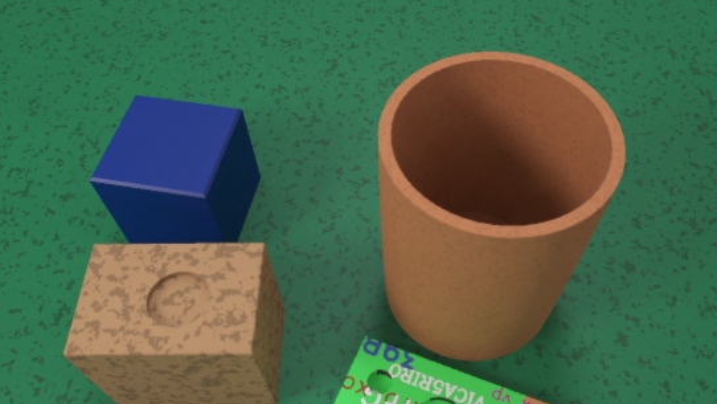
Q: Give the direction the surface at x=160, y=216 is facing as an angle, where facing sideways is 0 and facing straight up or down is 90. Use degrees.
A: 0 degrees
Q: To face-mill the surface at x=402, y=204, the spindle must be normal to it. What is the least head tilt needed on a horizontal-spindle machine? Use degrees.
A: 1 degree
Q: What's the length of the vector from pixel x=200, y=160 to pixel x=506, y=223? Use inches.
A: 6.2 in
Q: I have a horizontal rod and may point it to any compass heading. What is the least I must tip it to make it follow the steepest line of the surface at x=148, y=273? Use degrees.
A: 0 degrees
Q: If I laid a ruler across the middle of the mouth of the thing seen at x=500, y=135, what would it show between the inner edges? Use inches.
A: 3.2 in
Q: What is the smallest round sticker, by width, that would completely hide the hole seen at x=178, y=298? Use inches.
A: 1.0 in
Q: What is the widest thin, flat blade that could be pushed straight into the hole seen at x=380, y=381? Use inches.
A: 0.5 in
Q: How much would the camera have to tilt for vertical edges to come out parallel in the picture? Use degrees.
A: 53 degrees
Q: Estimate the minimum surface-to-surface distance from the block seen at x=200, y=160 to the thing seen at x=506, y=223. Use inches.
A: 3.1 in
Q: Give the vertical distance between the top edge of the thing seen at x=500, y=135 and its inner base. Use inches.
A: 4.0 in
